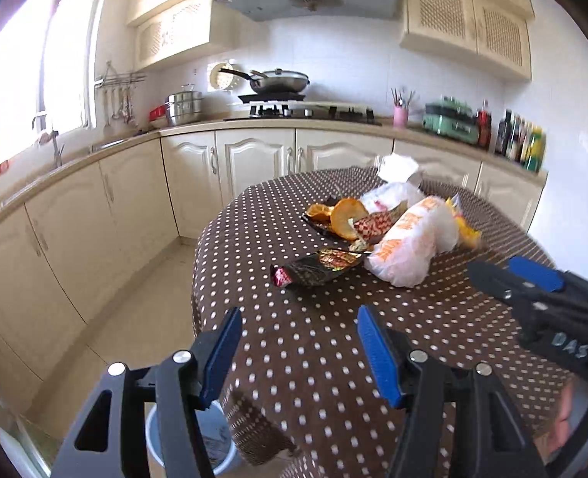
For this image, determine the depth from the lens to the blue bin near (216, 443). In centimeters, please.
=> 50.7 centimeters
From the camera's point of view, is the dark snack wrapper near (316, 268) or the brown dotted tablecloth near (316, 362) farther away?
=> The dark snack wrapper
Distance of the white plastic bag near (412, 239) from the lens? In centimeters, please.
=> 19.4 centimeters
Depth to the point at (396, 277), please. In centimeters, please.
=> 19.0 centimeters
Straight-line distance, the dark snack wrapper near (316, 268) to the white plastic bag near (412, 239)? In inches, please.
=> 3.6 inches
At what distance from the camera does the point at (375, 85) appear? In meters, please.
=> 1.151 meters
